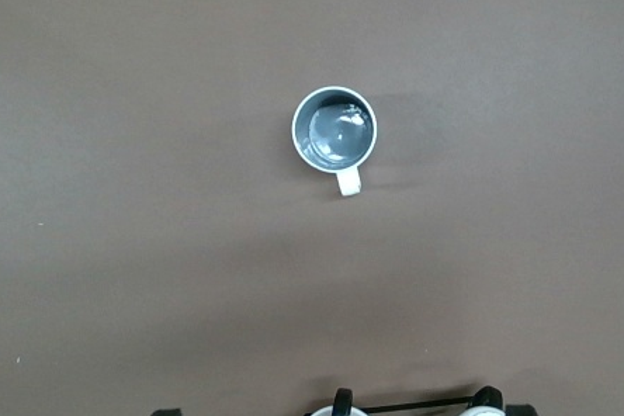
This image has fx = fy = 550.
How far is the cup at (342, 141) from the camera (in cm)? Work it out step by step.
Actual span ≈ 9.1 cm
Endpoints: (292, 125), (371, 150)
Span in pixels = √((371 − 292)² + (150 − 125)²) = 83 px
Distance = focal length × actual span / span in pixels = 550 × 9.1 / 83 = 60.3 cm
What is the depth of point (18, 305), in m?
0.64
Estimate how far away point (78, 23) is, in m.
0.61
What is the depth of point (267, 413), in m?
0.66
